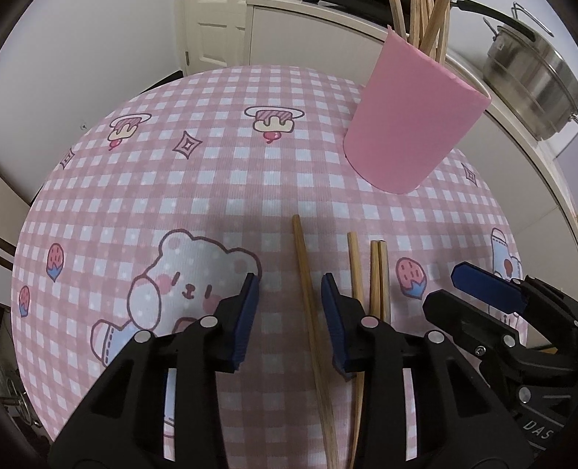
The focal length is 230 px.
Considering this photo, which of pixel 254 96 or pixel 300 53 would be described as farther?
pixel 300 53

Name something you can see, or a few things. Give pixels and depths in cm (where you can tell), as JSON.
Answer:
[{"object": "steel pot", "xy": [534, 77]}, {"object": "pink cup", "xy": [409, 122], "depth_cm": 10.8}, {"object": "pink checked tablecloth", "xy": [221, 172], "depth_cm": 15.3}]

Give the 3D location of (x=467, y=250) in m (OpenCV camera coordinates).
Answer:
(0.159, 0.016, 0.156)

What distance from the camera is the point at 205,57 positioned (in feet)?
3.231

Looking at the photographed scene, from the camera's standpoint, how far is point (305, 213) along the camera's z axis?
0.488ft

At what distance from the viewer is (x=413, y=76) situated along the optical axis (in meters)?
0.086

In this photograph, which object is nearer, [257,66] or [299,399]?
[299,399]

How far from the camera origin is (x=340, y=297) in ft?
0.316

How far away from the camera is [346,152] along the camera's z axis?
17.3 centimetres

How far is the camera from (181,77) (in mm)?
1189

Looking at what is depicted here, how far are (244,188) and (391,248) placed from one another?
0.110 m

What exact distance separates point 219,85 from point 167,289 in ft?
0.686

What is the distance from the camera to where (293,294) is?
127mm

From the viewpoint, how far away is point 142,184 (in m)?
0.141

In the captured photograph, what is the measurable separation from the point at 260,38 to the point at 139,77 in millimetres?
1187

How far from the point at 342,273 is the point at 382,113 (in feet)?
0.343

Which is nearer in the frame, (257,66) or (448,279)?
(448,279)

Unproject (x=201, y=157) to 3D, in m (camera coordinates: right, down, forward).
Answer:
(-0.067, -0.058, 0.157)
